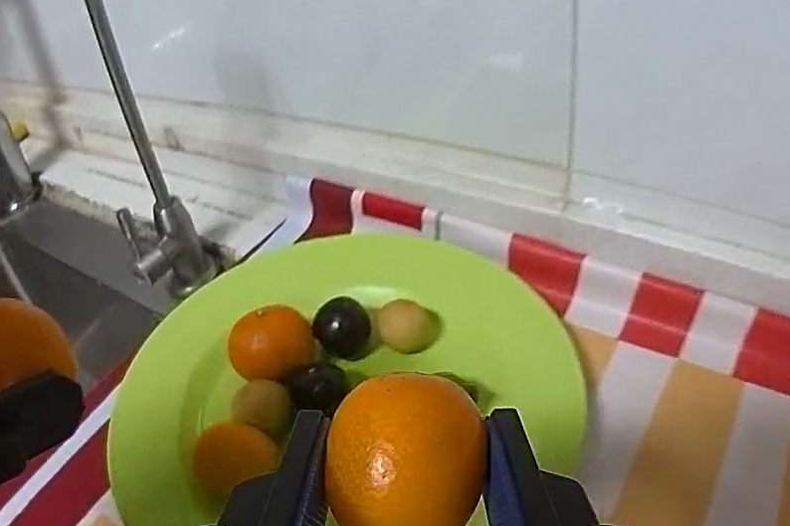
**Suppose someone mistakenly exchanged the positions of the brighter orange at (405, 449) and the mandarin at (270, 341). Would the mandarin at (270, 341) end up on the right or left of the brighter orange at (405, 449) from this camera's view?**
right

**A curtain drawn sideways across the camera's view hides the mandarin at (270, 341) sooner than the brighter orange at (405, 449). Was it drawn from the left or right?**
left

